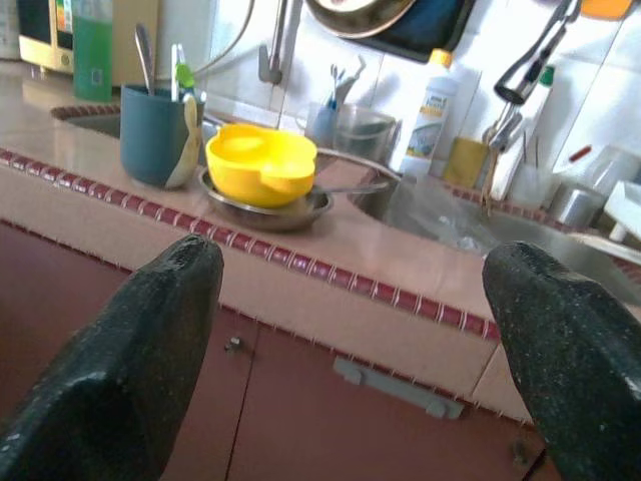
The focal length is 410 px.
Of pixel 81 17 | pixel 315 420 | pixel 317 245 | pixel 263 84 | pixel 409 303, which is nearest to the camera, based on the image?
pixel 409 303

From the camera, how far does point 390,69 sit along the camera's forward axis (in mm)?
814

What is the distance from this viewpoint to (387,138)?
77.1 centimetres

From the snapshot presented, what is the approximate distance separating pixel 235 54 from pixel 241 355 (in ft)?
2.229

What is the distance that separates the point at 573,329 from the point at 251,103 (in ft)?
3.027

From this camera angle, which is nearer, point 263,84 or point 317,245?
point 317,245

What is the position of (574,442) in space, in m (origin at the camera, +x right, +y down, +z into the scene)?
(0.043, 0.035, 0.067)

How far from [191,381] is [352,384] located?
0.404 meters

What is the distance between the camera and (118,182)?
41.5 cm

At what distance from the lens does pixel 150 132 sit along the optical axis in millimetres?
389

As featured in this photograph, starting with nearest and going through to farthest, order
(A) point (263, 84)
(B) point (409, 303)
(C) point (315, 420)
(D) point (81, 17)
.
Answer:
(B) point (409, 303)
(C) point (315, 420)
(D) point (81, 17)
(A) point (263, 84)

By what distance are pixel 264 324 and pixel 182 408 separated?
0.318m

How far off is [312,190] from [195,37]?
656 mm

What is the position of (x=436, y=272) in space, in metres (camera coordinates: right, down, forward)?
(0.115, 0.037, 0.401)

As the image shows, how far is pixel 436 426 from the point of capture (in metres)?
0.441

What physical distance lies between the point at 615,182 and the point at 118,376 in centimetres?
86.9

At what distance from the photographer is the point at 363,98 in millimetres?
846

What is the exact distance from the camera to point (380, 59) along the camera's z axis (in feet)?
2.668

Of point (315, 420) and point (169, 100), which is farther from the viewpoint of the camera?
point (315, 420)

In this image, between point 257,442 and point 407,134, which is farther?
point 407,134

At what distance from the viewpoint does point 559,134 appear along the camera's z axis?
0.766m

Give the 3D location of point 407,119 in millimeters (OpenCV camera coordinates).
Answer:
(161, -216, 754)

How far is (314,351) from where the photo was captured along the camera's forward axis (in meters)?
0.455
